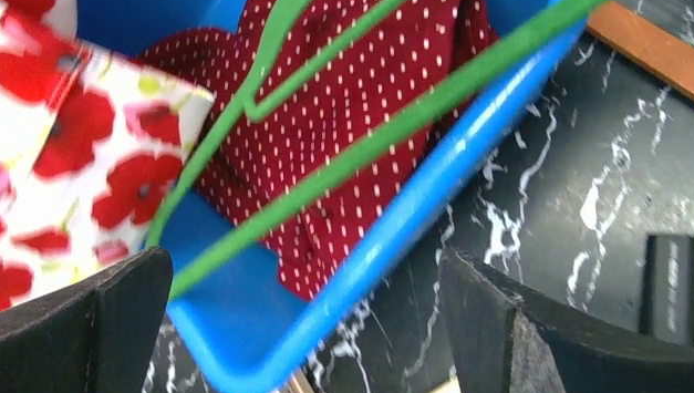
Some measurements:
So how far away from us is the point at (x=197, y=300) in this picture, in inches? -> 12.7 inches
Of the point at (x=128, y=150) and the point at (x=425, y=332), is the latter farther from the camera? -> yes
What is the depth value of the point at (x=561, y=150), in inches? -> 12.7 inches
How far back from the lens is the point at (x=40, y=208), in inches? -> 10.5 inches
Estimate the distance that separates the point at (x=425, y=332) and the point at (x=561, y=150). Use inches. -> 6.3 inches
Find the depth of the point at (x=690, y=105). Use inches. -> 11.4 inches
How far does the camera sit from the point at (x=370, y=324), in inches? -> 15.0 inches
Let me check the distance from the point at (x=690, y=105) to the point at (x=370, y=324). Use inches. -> 10.1 inches
